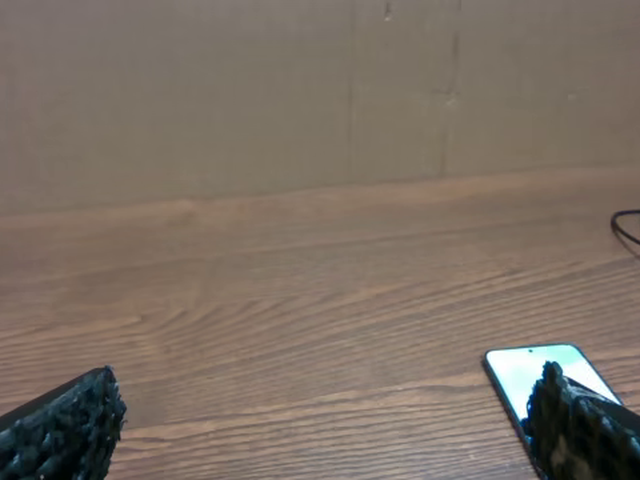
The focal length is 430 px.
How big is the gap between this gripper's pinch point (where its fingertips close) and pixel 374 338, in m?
0.267

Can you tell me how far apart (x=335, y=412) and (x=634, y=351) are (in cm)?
24.2

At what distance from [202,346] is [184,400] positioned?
0.054 metres

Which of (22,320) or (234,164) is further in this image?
(234,164)

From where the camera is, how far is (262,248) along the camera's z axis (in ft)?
1.601

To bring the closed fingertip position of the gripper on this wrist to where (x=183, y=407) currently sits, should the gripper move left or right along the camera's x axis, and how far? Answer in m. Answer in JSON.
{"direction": "left", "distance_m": 0.096}

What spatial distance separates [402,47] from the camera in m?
0.567

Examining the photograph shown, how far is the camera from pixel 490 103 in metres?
0.619

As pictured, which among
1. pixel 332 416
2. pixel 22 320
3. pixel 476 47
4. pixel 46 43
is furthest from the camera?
pixel 476 47

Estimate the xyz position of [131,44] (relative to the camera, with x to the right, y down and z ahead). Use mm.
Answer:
(-223, -232, 518)

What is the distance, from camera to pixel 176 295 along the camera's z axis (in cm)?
41.4

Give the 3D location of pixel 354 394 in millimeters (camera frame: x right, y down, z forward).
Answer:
(24, 109, 305)

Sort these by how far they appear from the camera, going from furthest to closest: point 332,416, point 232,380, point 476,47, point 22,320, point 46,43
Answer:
point 476,47, point 46,43, point 22,320, point 232,380, point 332,416

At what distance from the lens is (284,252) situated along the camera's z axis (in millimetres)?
478

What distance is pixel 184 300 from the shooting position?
0.407 metres

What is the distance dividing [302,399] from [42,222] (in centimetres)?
45.2

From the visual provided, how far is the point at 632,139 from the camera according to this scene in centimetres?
68.1

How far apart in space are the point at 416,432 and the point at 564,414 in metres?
0.212

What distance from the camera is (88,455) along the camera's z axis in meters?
0.086

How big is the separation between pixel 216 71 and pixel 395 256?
32.2 centimetres

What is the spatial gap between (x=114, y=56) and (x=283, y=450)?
1.590 feet

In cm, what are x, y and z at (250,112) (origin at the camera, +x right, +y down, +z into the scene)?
(-9.2, -16.8, 57.4)

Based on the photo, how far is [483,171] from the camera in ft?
2.184

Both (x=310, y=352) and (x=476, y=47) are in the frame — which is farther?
(x=476, y=47)

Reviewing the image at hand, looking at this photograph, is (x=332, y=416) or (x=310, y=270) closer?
(x=332, y=416)

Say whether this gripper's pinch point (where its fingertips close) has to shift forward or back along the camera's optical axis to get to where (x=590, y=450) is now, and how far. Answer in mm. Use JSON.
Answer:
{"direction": "back", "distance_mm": 19}

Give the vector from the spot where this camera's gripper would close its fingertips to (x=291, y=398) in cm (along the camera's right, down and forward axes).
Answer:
(-2.2, 7.7, 20.9)
